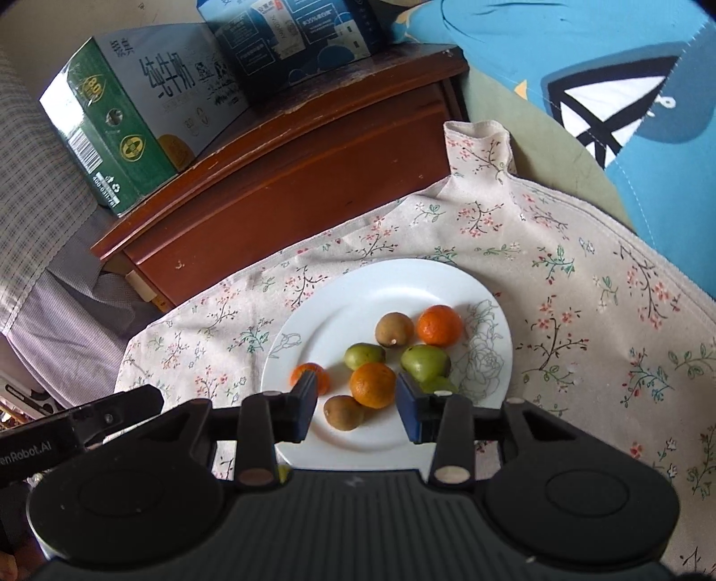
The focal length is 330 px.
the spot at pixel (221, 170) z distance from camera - 0.298 m
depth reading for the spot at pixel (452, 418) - 0.081 m
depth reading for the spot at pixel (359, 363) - 0.241 m
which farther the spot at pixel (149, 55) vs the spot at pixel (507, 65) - The spot at pixel (149, 55)
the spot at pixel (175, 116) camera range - 0.296 m
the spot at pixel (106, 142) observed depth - 0.250 m
